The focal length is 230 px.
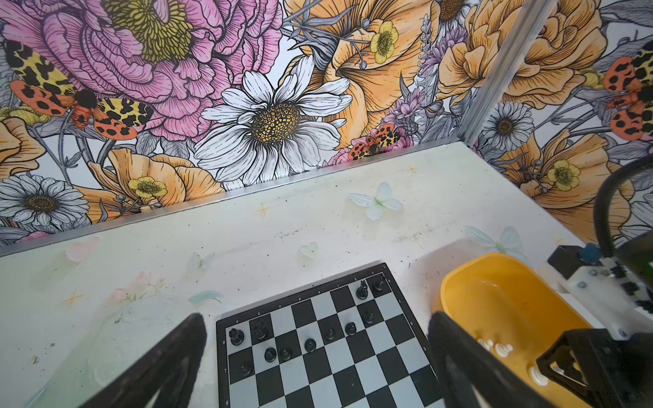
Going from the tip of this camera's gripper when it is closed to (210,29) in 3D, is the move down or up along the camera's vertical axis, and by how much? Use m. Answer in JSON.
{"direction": "up", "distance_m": 0.282}

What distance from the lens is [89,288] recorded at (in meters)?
0.384

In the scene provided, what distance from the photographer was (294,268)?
0.411m

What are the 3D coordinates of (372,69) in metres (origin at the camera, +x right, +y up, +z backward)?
(0.111, 0.243, -0.469)

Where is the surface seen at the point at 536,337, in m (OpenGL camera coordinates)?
(0.324, -0.196, -0.341)

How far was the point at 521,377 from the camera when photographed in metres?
0.310

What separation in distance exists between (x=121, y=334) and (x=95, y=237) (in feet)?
0.693

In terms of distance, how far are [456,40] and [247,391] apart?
0.694 m

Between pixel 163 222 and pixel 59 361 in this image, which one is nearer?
pixel 59 361

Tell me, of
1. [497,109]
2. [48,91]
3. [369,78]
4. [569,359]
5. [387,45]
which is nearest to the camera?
[569,359]

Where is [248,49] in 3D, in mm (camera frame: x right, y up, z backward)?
(-113, 223, -372)

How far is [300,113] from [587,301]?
0.481m

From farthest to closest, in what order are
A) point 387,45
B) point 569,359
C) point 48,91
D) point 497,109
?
point 497,109 → point 387,45 → point 48,91 → point 569,359

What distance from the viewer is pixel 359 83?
479 mm

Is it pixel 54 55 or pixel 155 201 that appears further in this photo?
pixel 155 201

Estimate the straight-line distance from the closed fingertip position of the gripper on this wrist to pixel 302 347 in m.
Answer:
0.267

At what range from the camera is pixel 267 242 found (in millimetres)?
445

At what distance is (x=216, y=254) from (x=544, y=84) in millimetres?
777

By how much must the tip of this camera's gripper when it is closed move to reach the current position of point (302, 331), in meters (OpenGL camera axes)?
(-0.022, -0.131, -0.236)

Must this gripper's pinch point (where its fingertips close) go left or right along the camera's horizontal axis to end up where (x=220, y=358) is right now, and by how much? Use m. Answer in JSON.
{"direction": "left", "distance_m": 0.131}

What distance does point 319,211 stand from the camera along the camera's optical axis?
494mm

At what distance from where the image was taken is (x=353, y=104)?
50.8 cm

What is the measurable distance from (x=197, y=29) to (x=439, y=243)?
52.8 centimetres

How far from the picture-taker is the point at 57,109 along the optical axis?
340mm

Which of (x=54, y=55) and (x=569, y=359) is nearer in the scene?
(x=569, y=359)

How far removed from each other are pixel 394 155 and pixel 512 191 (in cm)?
28.2

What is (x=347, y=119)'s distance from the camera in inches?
20.90
